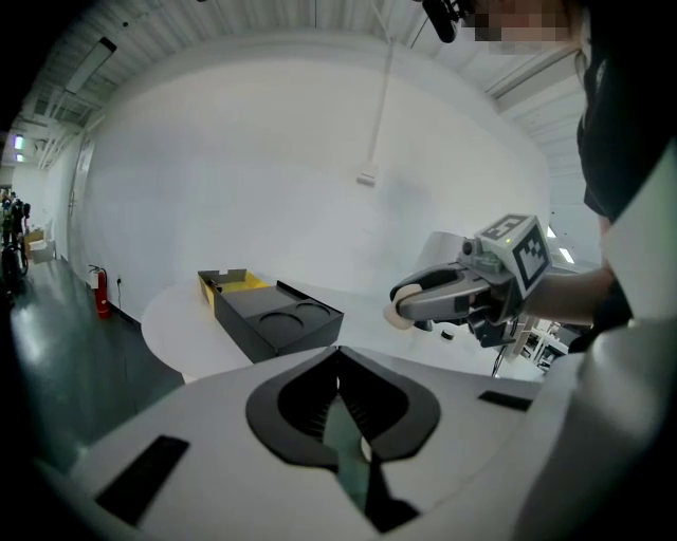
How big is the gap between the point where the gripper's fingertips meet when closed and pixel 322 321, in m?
0.220

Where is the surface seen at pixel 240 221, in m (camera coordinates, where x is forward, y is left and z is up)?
(0.693, 0.467, 0.236)

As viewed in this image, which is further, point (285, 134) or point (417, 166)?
point (417, 166)

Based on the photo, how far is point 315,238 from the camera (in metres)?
0.735

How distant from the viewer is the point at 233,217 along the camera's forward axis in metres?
0.685

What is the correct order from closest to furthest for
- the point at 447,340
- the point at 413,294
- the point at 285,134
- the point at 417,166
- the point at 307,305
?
the point at 413,294 < the point at 307,305 < the point at 447,340 < the point at 285,134 < the point at 417,166

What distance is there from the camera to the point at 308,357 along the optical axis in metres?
0.090

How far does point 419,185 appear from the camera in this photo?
2.340ft

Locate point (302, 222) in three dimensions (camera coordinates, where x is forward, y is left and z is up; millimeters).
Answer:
(717, 161, 221)

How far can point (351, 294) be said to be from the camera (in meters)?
0.790

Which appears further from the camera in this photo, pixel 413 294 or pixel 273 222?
pixel 273 222

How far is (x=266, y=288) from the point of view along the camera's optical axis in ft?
1.446

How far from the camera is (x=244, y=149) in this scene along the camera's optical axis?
0.620 meters

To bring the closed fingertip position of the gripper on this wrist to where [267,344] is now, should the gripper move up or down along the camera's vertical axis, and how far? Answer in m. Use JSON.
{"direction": "down", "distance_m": 0.062}

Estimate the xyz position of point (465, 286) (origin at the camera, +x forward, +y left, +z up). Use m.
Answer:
(0.139, -0.135, -0.018)

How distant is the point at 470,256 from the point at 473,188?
0.988 metres

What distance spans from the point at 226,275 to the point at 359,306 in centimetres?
53.5

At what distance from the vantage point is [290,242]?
0.730 metres

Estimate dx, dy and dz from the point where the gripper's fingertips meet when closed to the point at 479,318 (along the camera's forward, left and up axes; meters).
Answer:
(0.046, -0.171, -0.008)

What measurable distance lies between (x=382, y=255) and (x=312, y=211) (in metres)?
0.396

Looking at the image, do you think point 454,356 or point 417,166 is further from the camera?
point 417,166

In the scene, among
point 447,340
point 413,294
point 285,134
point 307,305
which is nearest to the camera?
point 413,294

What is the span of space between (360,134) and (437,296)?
857mm

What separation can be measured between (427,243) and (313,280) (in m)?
0.528

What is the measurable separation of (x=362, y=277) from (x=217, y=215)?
80.4 centimetres

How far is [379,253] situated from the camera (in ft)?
2.521

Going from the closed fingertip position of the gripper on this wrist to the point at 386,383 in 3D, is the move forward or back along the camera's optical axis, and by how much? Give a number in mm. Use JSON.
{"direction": "back", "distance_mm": 50}
